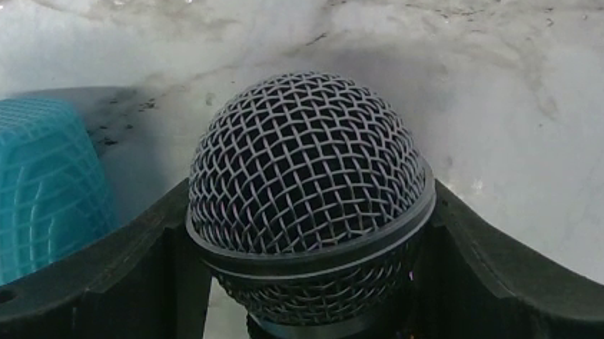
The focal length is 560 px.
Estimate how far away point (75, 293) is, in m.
0.07
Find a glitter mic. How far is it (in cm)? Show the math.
Position in the image: (312, 185)
Endpoints: (208, 264), (412, 264)
Span in the image = 412 - 208 = 204 px
Physical span ≈ 3.8 cm
Distance from the camera = focal length × physical span / span in the image = 560 × 3.8 / 204 = 10.4 cm
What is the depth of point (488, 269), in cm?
8.3
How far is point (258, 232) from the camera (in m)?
0.10
